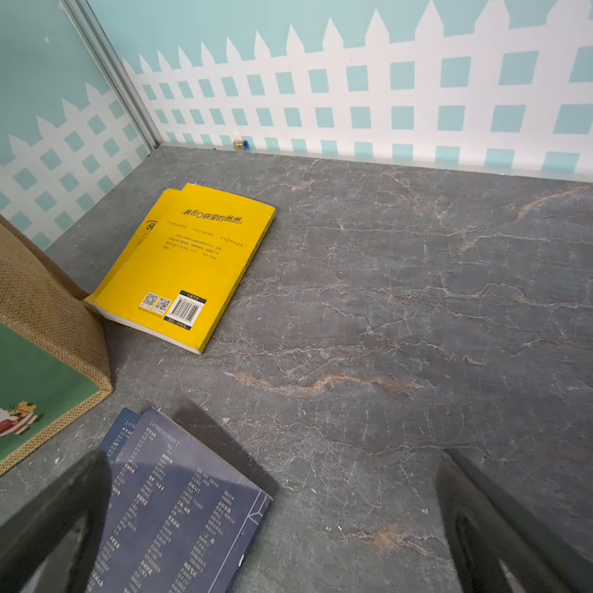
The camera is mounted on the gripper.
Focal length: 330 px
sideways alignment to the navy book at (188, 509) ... Left: 6 cm
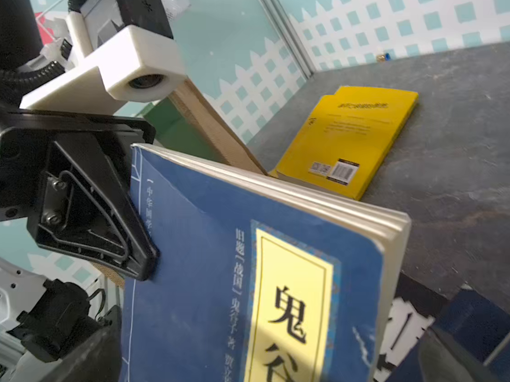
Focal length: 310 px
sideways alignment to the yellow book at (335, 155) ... Right: 9 cm
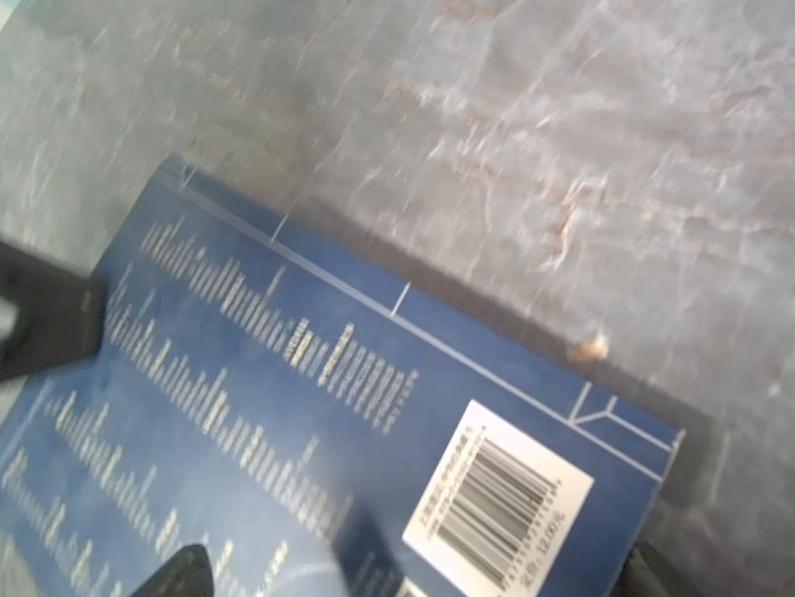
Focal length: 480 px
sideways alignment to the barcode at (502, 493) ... Right: 2 cm
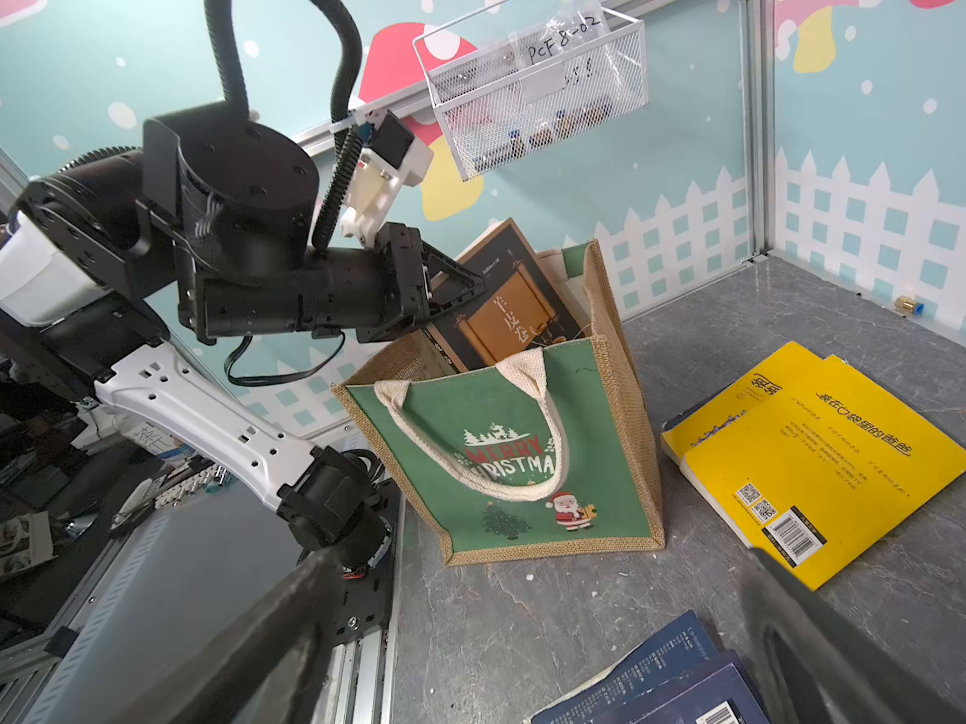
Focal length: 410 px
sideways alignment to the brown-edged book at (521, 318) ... Left: 2 cm
